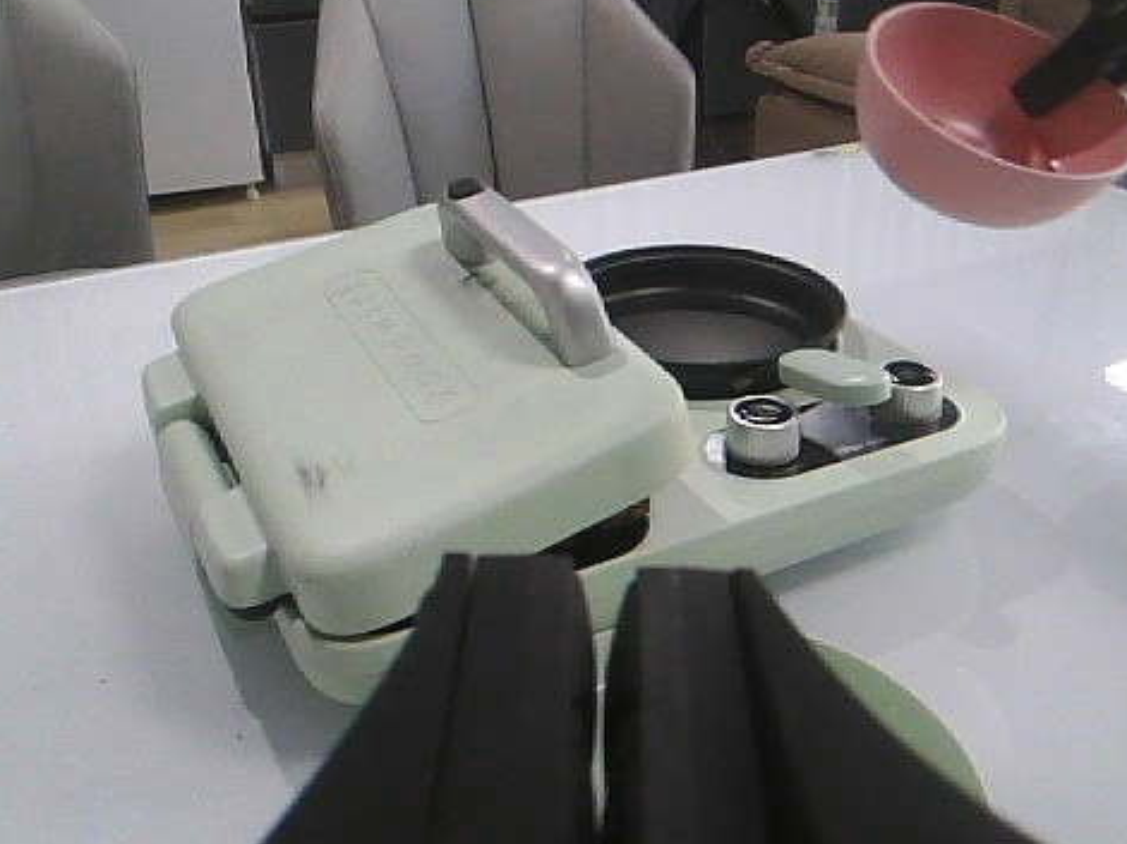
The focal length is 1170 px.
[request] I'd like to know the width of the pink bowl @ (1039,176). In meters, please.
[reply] 0.126 m.
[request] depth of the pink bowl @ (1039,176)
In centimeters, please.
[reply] 51.7 cm.
